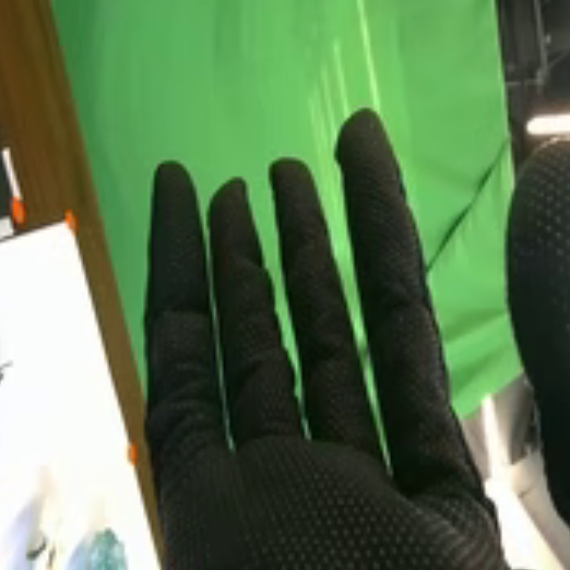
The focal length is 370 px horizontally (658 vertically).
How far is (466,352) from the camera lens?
4.457ft

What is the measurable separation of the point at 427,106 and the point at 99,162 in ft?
3.721

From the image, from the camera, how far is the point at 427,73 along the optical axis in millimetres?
1267

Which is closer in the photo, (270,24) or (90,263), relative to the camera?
(90,263)

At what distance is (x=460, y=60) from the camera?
126.0 centimetres

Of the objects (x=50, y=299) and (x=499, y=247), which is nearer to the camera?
(x=50, y=299)

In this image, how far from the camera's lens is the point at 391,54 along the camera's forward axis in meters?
1.261

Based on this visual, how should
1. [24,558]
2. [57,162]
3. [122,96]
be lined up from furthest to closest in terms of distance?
[122,96] > [57,162] > [24,558]

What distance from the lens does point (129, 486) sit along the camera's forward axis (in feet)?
1.373

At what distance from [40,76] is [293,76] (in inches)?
38.07

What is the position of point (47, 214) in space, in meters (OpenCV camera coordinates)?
(-0.223, -0.038, 0.366)

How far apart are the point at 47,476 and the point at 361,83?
1172 millimetres

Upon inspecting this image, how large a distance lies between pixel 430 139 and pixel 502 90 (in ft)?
0.957

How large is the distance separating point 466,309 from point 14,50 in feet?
4.478

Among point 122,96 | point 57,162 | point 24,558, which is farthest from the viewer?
point 122,96

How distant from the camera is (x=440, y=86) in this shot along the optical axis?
1.272 m

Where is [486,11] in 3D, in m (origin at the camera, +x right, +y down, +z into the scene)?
(0.724, -0.553, 1.239)

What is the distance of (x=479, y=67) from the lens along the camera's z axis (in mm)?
1262

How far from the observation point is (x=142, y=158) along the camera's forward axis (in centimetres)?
128.5

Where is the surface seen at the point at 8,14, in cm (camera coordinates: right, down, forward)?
(-25.9, -14.4, 36.3)

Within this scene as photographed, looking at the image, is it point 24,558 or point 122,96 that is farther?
point 122,96

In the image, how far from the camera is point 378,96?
1281 millimetres

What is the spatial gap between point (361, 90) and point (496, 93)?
50.2 cm
